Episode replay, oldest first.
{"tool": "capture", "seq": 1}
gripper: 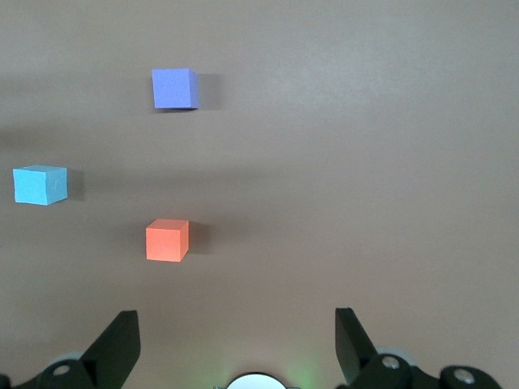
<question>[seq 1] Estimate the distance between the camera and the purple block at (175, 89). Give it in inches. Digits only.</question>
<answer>20.8</answer>
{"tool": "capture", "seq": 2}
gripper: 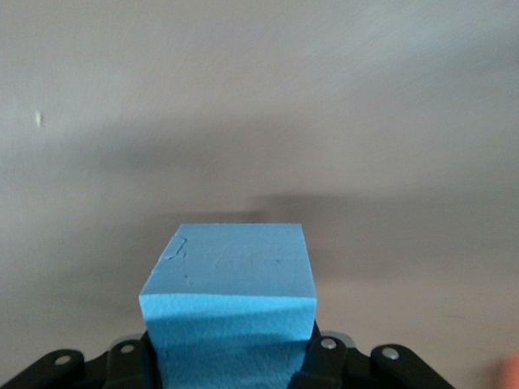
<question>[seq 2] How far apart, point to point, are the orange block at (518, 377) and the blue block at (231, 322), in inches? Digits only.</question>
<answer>9.2</answer>
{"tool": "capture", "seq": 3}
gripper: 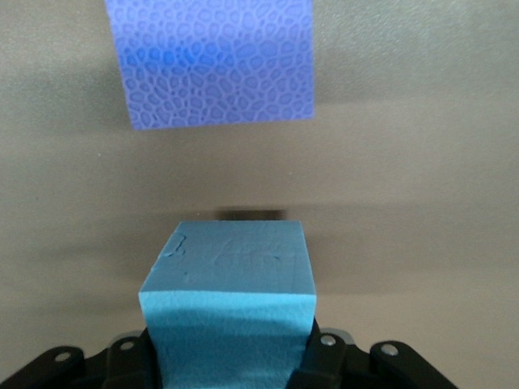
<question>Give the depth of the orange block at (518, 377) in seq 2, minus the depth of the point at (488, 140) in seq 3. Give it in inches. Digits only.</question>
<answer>2.4</answer>
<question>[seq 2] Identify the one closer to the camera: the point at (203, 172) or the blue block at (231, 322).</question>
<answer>blue block at (231, 322)</answer>
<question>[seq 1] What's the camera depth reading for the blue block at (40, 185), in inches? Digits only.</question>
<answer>22.7</answer>
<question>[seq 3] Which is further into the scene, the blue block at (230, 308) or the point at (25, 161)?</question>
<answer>point at (25, 161)</answer>
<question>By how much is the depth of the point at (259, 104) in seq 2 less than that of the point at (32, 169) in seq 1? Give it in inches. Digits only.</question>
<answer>15.6</answer>
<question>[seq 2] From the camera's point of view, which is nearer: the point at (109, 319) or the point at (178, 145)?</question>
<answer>point at (178, 145)</answer>
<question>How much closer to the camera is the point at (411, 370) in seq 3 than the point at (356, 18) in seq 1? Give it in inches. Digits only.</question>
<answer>17.8</answer>
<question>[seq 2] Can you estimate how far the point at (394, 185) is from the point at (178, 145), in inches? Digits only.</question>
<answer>5.4</answer>
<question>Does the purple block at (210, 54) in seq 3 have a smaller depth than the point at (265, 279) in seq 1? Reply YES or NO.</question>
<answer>YES</answer>
